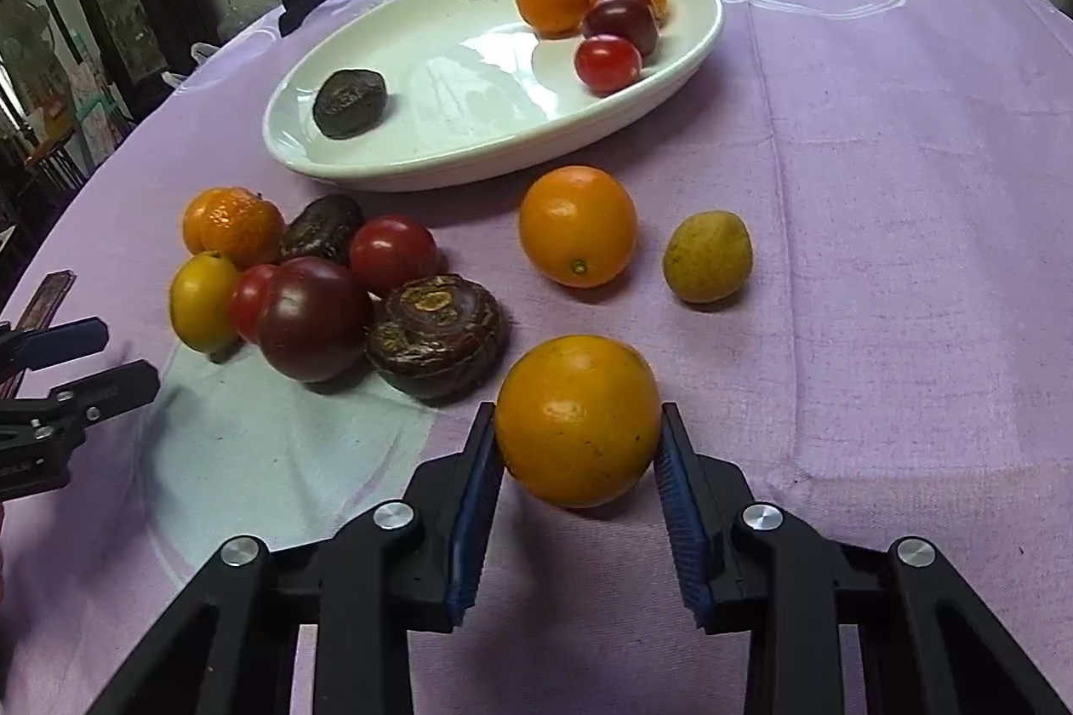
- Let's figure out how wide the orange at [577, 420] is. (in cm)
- 3.4cm
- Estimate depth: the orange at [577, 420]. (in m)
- 0.098m
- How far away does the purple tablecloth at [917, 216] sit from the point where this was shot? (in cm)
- 15.6cm
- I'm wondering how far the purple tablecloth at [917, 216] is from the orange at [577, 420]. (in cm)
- 14.2cm
